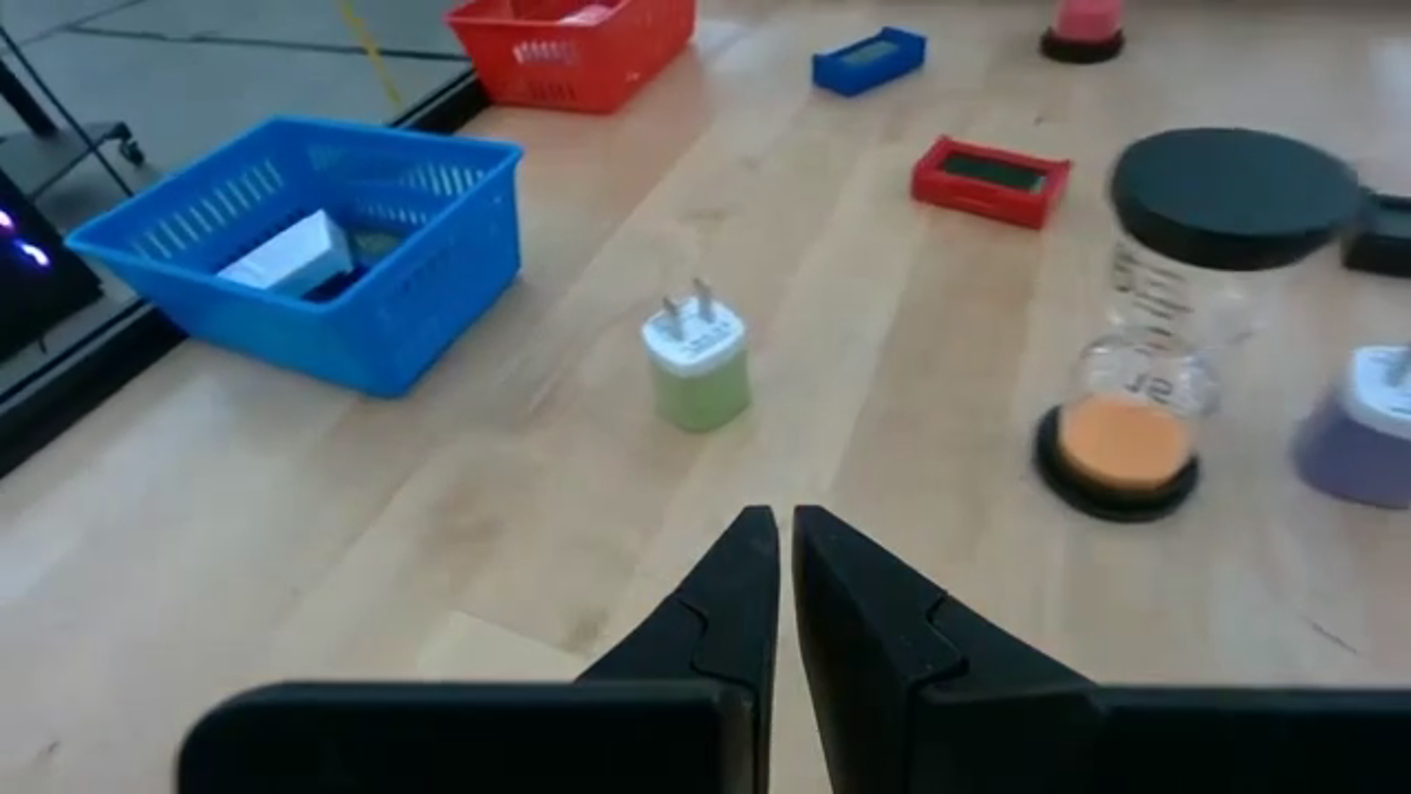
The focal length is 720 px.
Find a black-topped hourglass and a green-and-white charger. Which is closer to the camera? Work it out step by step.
Black-topped hourglass: pixel (1169, 329), depth: about 16.9 cm
Green-and-white charger: pixel (697, 362), depth: about 22.8 cm
Depths: 16.9 < 22.8
Closer to the camera: black-topped hourglass
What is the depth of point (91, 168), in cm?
237.8
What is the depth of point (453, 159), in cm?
31.0
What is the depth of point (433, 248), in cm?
26.0
